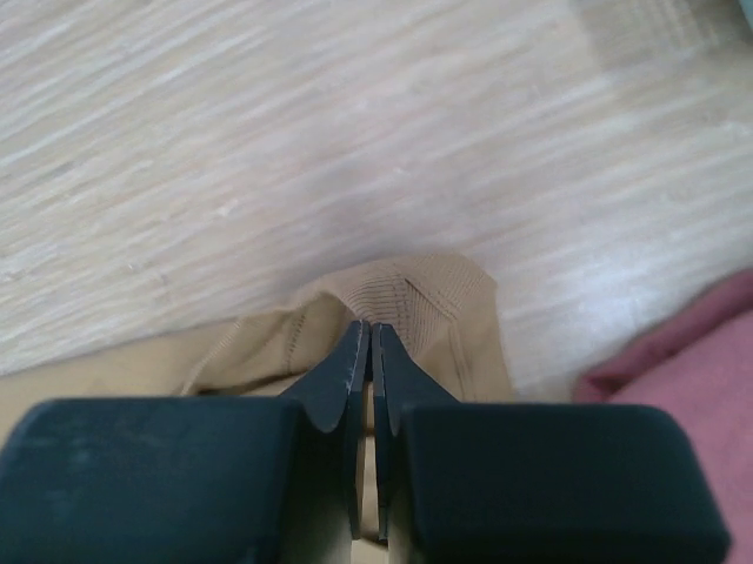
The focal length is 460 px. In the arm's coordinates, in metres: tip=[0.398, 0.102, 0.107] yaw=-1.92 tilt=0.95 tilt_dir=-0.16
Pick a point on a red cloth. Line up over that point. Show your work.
Red cloth: at (688, 369)
Going straight down, the gripper lands at: (416, 324)
Error right in the image ~ 0.110 m
Error up in the image ~ -0.013 m
Image right, in the arm's axes = (cos(yaw), sin(yaw)) = (cos(-1.92), sin(-1.92)) = (-0.342, -0.940)
Image up, in the arm's axes = (-sin(yaw), cos(yaw)) = (0.940, -0.342)
Move = error right * image right + error up * image up = 0.110 * (-0.342, -0.940) + (-0.013) * (0.940, -0.342) = (-0.050, -0.099) m
New position = tip + move = (0.398, 0.102) + (-0.050, -0.099) = (0.348, 0.003) m
Length of the move = sqrt((-0.050)**2 + (-0.099)**2) = 0.111 m
Already lined up (within 0.02 m)? 0.111 >= 0.02, so no
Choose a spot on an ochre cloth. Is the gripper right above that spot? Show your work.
Ochre cloth: at (435, 299)
Going straight down, the gripper lands at: (416, 324)
Error right in the image ~ 0.014 m
Error up in the image ~ 0.014 m
Image right, in the arm's axes = (cos(yaw), sin(yaw)) = (cos(-1.92), sin(-1.92)) = (-0.342, -0.940)
Image up, in the arm's axes = (-sin(yaw), cos(yaw)) = (0.940, -0.342)
Move = error right * image right + error up * image up = 0.014 * (-0.342, -0.940) + 0.014 * (0.940, -0.342) = (0.008, -0.018) m
New position = tip + move = (0.398, 0.102) + (0.008, -0.018) = (0.406, 0.084) m
Length of the move = sqrt(0.008**2 + (-0.018)**2) = 0.01970 m
Lined up (within 0.02 m)? 0.01970 < 0.02, so yes
